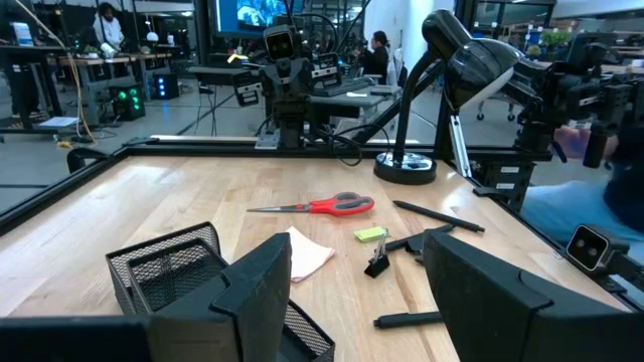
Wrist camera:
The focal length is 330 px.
Ranking the organizer at (172, 266) and pixel (394, 112) by depth, the farther comes out as pixel (394, 112).
The range from the camera to pixel (455, 44) is 52cm.
In this image, the depth of pixel (307, 308) is roughly 32cm.
Pixel (395, 208) lies at roughly 53cm from the camera.
The depth of pixel (350, 227) is 47cm.
From pixel (455, 44) to the organizer at (172, 266) it is 51cm.
The camera sees pixel (6, 193) at a depth of 233cm.
The segment joining pixel (395, 208) and pixel (350, 227) has a length of 10cm.
